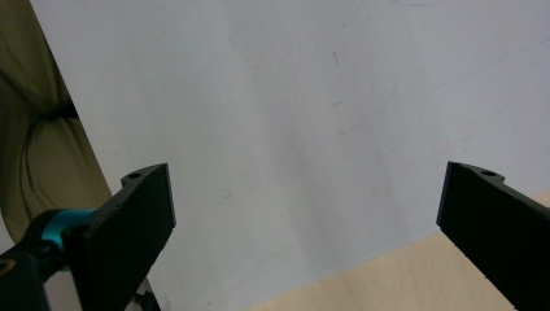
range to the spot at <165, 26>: 0.253 m
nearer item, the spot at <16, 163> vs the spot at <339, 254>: The spot at <339, 254>
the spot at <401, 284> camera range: 0.263 m
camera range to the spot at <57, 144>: 0.384 m
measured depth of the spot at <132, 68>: 0.254 m
